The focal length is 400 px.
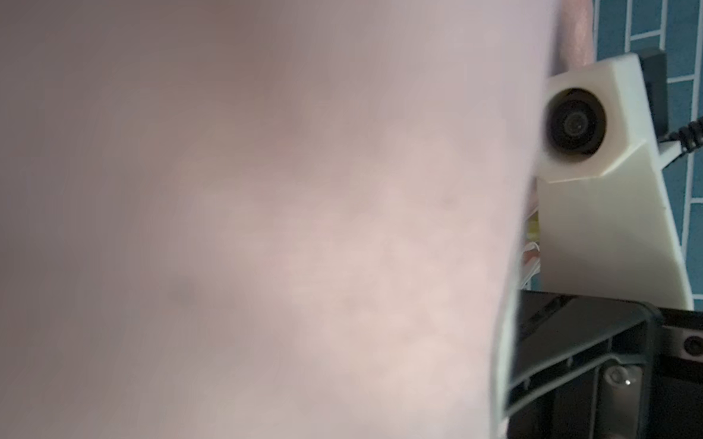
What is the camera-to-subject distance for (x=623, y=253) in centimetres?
12.3

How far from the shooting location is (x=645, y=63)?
0.116m

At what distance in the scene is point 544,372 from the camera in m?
0.108

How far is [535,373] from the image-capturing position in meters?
0.107

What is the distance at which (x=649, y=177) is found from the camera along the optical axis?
0.364ft

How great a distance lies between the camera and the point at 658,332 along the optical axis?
113 millimetres

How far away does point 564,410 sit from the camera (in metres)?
0.112

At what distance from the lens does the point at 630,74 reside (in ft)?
0.357
